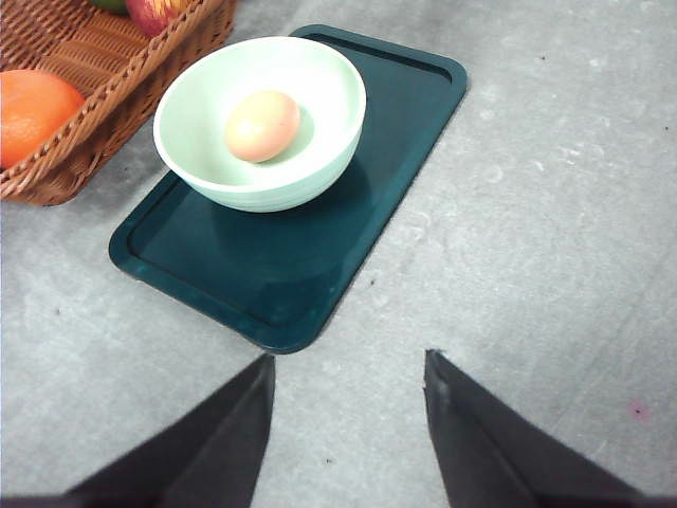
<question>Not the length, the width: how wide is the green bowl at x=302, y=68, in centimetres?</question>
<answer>12.2 cm.</answer>
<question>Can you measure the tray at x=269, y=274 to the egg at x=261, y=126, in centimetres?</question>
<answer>9.8 cm.</answer>
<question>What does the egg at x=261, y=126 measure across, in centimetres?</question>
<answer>4.6 cm.</answer>
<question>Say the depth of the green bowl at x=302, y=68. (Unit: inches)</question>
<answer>13.0 in.</answer>
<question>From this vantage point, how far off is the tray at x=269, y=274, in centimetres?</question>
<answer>30.8 cm.</answer>
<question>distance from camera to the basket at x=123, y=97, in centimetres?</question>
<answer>33.2 cm.</answer>
